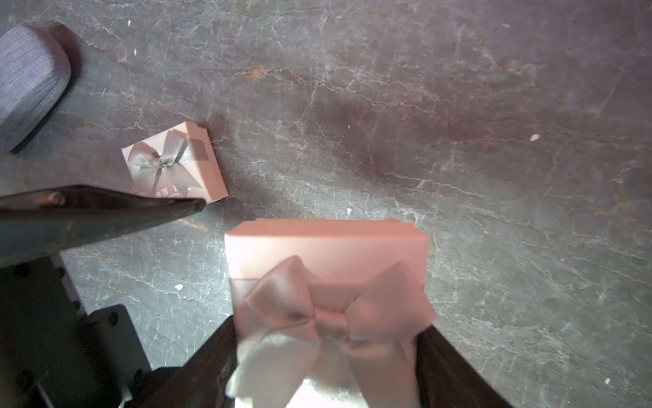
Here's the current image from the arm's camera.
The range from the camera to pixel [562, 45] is 202 millimeters.
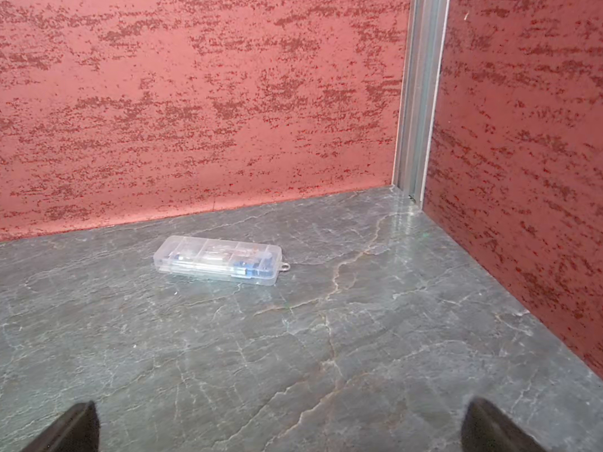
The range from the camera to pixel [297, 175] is 521 millimeters.
